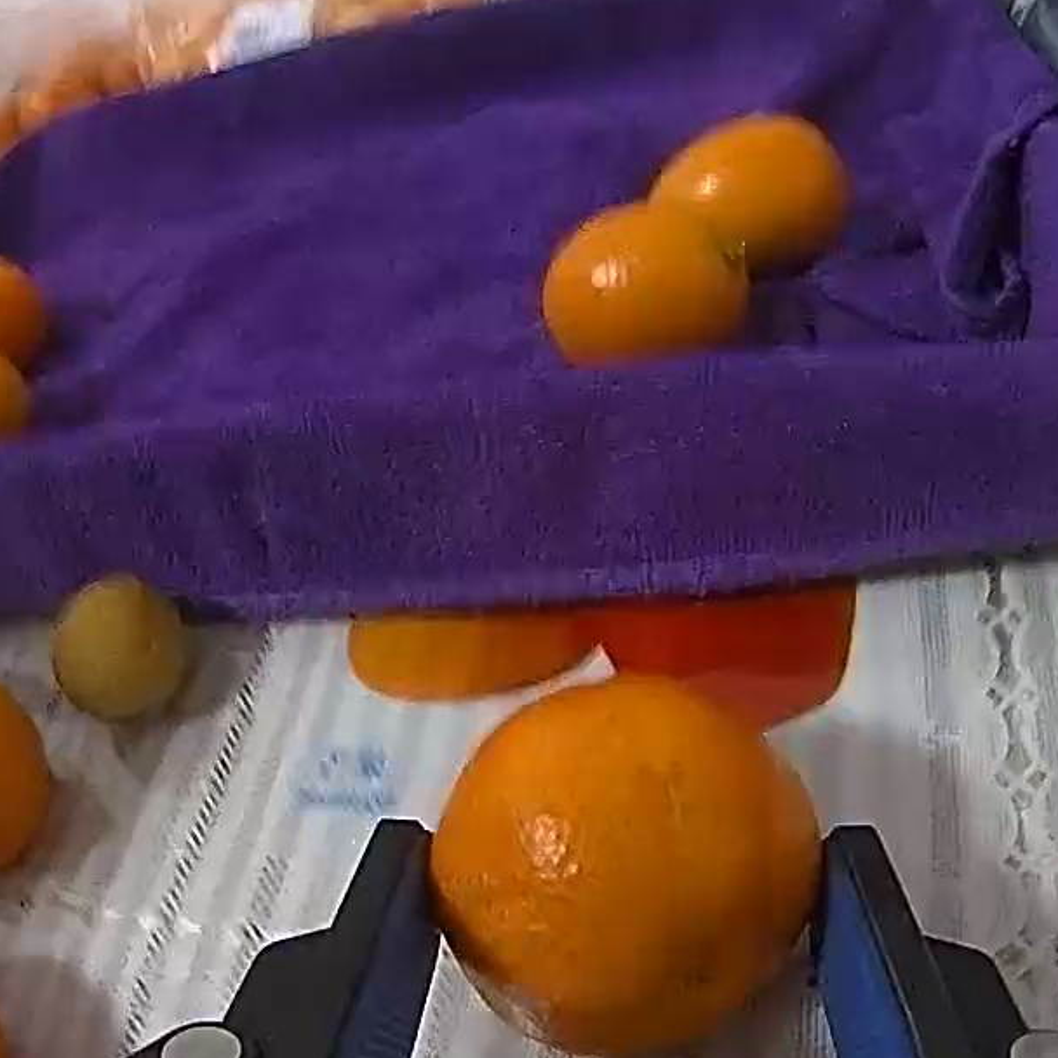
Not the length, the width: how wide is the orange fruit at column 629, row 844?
about 4 centimeters
